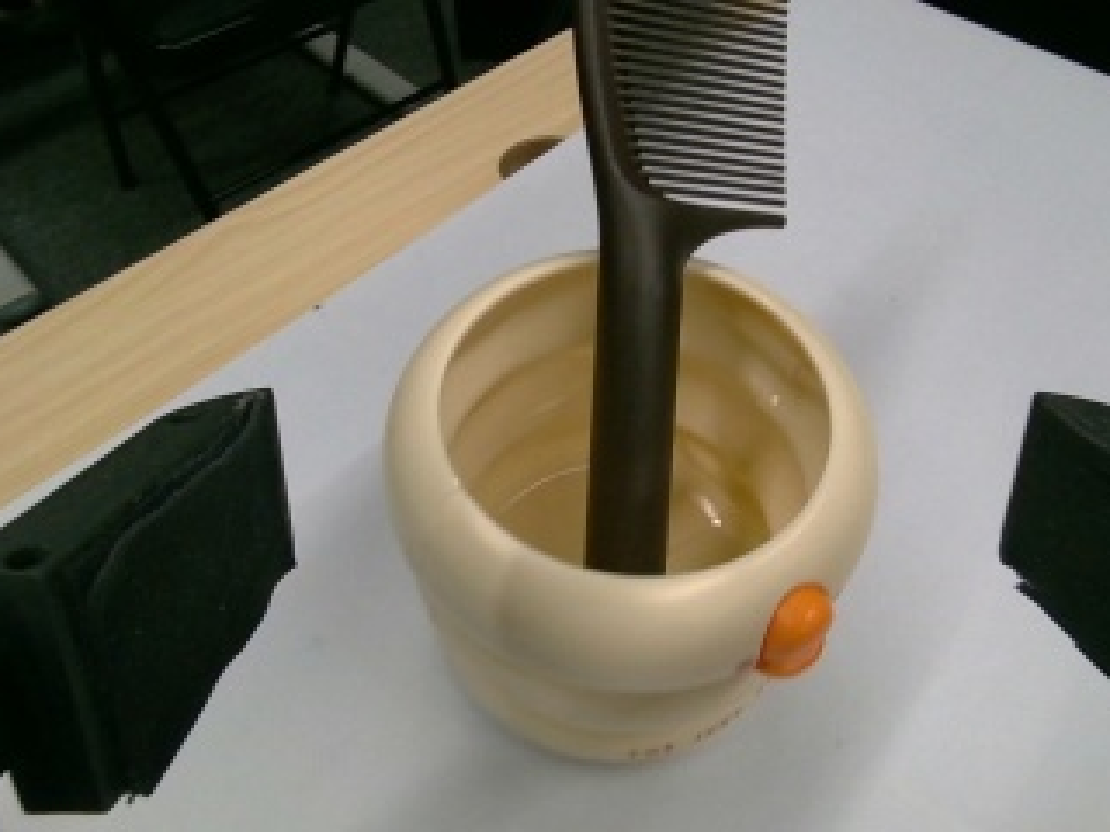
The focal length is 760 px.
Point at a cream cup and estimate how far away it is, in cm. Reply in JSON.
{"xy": [633, 670], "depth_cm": 13.3}
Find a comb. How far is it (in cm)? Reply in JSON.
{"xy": [646, 331], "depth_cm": 15.1}
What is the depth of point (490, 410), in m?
0.193
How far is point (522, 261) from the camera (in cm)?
30.7
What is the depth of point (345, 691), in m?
0.212
